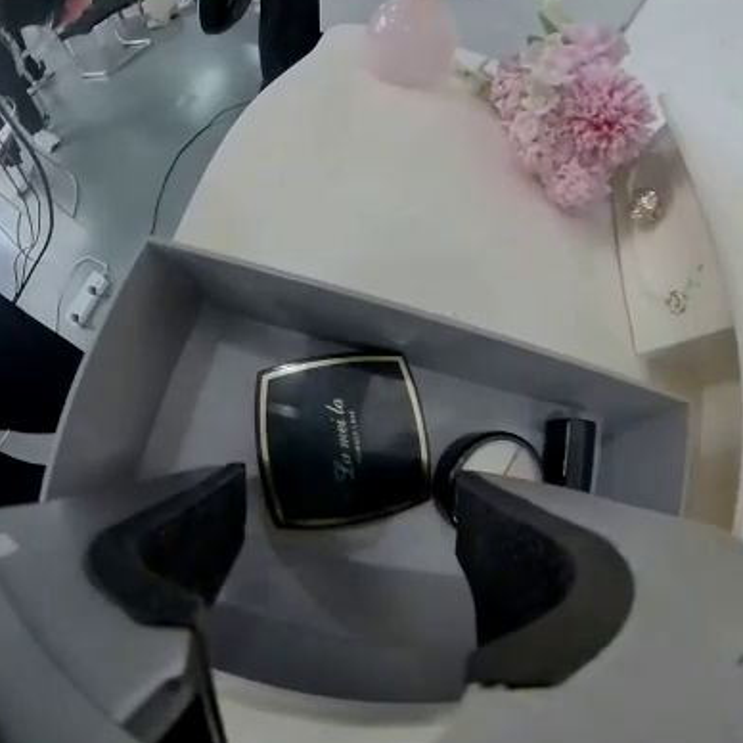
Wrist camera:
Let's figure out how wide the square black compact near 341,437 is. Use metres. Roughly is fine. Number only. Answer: 0.06
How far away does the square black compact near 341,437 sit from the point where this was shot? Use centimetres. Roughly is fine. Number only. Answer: 10
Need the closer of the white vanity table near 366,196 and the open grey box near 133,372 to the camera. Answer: open grey box
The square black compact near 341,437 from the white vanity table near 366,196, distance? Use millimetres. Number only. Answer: 134
